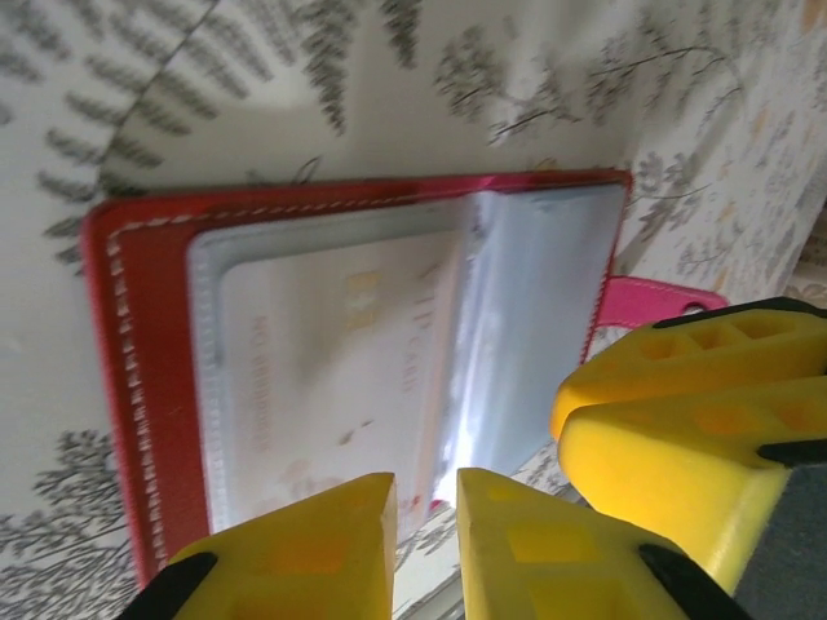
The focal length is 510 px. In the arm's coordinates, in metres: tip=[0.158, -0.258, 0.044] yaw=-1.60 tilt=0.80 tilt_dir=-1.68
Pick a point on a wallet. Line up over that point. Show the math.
Wallet: pixel (303, 339)
Spot straight below the gripper: (349, 435)
Gap right in the picture ≈ -0.008 m
Gap up in the picture ≈ 0.028 m
Picture right, in the arm's axes = (cos(yaw), sin(yaw)) = (cos(-1.60), sin(-1.60)) = (-0.029, -1.000)
Picture up, in the arm's axes = (-sin(yaw), cos(yaw)) = (1.000, -0.029)
Move = gap right × picture right + gap up × picture up = -0.008 × (-0.029, -1.000) + 0.028 × (1.000, -0.029) = (0.028, 0.007) m
New position = tip + move = (0.158, -0.258) + (0.028, 0.007) = (0.186, -0.251) m
Distance to move = √(0.028² + 0.007²) = 0.029 m
Lined up already (within 0.02 m)? 0.029 ≥ 0.02, so no
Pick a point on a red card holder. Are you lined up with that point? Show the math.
Red card holder: pixel (136, 238)
Spot straight below the gripper: (349, 435)
Gap right in the picture ≈ -0.029 m
Gap up in the picture ≈ 0.052 m
Picture right, in the arm's axes = (cos(yaw), sin(yaw)) = (cos(-1.60), sin(-1.60)) = (-0.029, -1.000)
Picture up, in the arm's axes = (-sin(yaw), cos(yaw)) = (1.000, -0.029)
Move = gap right × picture right + gap up × picture up = -0.029 × (-0.029, -1.000) + 0.052 × (1.000, -0.029) = (0.053, 0.027) m
New position = tip + move = (0.158, -0.258) + (0.053, 0.027) = (0.211, -0.231) m
Distance to move = √(0.053² + 0.027²) = 0.059 m
Lined up (within 0.02 m)? 0.059 ≥ 0.02, so no
